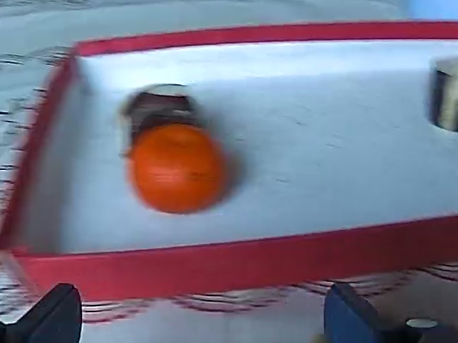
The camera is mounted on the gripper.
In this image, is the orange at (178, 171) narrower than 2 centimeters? no
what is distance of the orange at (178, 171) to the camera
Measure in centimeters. 24.5 centimeters from the camera.
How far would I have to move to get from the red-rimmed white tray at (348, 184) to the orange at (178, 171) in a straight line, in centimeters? I'd say 8.7 centimeters.
